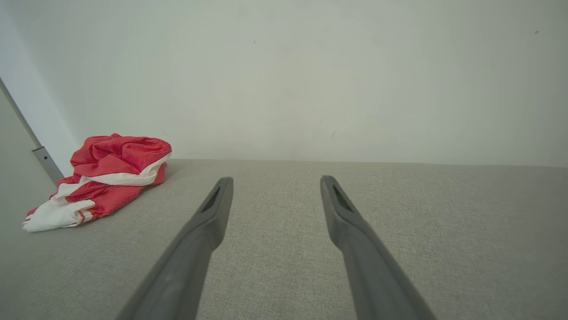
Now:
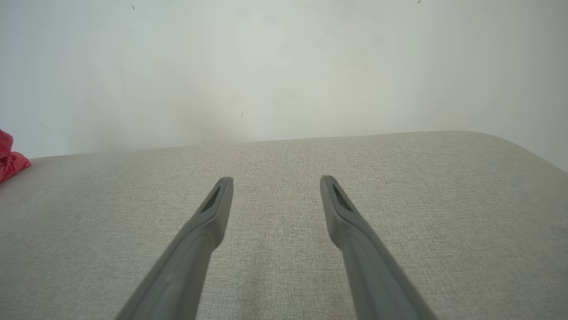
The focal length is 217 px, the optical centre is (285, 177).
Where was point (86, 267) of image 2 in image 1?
[252, 255]
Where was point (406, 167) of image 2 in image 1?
[529, 204]
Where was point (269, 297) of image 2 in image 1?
hidden
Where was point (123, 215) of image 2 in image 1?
[266, 217]
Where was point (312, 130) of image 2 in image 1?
[403, 153]
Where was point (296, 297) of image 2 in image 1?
[442, 309]
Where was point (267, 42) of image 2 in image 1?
[370, 70]
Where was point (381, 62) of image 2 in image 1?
[489, 90]
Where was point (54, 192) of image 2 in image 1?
[202, 191]
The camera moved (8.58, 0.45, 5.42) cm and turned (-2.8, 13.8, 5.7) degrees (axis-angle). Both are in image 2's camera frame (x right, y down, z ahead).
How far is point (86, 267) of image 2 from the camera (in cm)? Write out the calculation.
Match in image 1: (252, 255)
Lens distortion: too large to triangulate
Estimated depth ≈ 18.2 cm
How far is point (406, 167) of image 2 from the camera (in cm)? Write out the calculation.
Match in image 1: (529, 204)
Lens distortion: too large to triangulate
Estimated depth ≈ 27.4 cm
